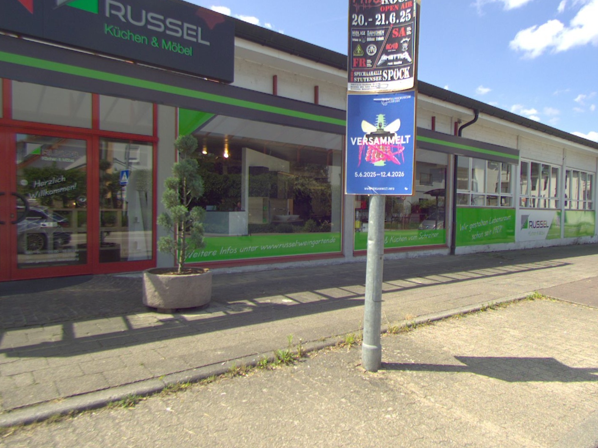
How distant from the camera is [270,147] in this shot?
10607 mm

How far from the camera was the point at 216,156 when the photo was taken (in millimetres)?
12906

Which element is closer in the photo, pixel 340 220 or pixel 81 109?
pixel 81 109

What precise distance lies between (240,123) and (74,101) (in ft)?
9.51

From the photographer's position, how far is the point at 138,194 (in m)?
7.79

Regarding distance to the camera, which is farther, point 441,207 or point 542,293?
point 441,207

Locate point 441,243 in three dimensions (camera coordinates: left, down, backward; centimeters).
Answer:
(-438, 59, -1272)

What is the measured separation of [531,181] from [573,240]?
4867 millimetres

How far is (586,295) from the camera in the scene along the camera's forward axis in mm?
6926

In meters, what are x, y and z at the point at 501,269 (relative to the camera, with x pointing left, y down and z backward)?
(-4.70, 1.02, -9.51)

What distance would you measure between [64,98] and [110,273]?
2.72m

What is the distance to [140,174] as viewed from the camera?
26.1 feet

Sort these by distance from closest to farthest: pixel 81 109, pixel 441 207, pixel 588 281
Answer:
pixel 81 109
pixel 588 281
pixel 441 207

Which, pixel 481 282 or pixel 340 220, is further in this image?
pixel 340 220

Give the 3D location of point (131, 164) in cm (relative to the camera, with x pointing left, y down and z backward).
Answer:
(289, -99, -748)

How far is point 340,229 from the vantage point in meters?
10.3

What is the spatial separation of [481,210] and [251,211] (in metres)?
8.51

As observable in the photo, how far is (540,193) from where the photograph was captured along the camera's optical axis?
55.8 ft

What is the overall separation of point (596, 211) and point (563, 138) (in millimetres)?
6840

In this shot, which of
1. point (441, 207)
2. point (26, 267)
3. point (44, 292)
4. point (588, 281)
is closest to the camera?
point (44, 292)

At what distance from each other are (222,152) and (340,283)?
19.5 feet

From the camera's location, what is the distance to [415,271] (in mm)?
8911

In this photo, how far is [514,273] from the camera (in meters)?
8.92
